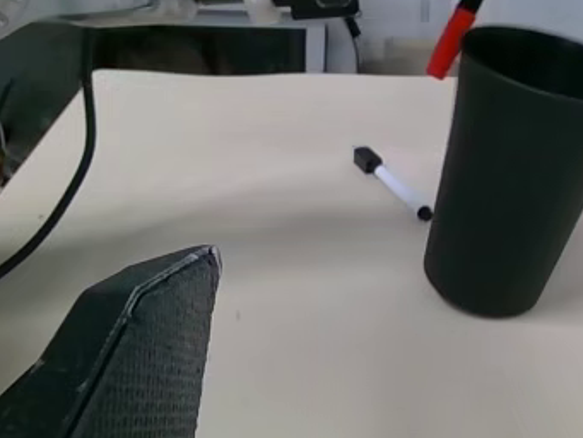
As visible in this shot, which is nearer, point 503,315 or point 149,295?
point 149,295

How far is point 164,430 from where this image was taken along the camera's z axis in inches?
3.08

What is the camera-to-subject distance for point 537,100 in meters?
0.23

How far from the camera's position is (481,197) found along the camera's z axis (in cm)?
27.4

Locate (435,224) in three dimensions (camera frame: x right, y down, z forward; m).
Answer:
(0.068, 0.003, 0.312)

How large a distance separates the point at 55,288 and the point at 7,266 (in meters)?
0.03

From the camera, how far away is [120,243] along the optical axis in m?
0.38

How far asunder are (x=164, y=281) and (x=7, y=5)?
0.23 meters

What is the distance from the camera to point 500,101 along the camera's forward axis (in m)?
0.24

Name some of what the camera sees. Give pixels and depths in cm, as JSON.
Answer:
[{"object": "white marker", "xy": [397, 183], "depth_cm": 43.8}]

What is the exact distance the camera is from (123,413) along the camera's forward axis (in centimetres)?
6.9

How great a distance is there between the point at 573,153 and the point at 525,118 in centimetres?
2.6

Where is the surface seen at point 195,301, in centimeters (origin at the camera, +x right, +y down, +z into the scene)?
(-1.2, 1.1, 9.3)

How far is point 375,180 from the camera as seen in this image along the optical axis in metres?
0.45

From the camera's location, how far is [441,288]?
0.32 meters

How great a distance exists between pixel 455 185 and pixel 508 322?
72 mm

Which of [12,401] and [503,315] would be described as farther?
[503,315]

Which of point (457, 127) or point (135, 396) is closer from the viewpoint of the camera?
point (135, 396)
